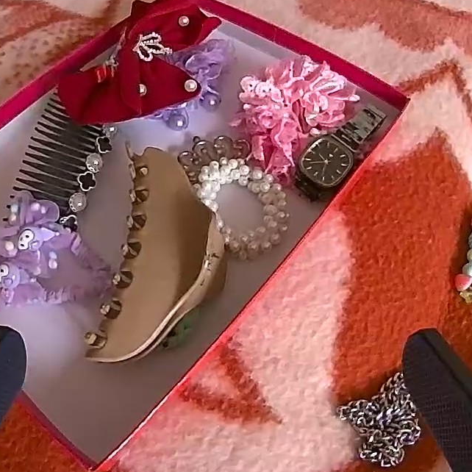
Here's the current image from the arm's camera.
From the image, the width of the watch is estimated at 27 mm.
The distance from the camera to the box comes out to 202 mm.
